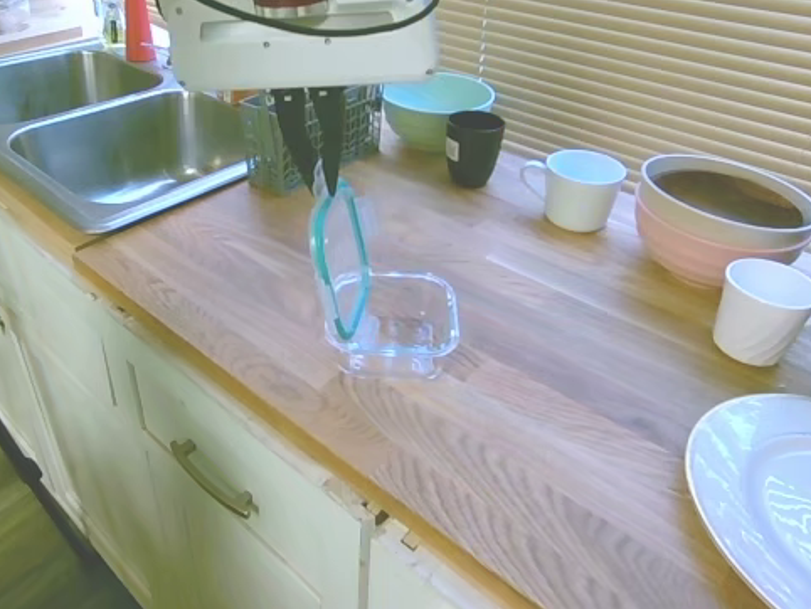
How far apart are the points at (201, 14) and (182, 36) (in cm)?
2.3
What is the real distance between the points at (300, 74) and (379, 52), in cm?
6.1
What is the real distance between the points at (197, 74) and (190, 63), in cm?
1.0
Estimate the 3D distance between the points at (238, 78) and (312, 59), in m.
0.059
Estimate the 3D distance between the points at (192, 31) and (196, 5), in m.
0.019
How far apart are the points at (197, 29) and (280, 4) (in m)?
0.071
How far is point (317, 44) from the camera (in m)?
0.471
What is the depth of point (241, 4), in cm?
46.4
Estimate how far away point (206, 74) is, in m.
0.497
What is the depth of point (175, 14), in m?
0.476
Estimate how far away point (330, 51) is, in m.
0.472
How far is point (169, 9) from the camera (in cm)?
47.6
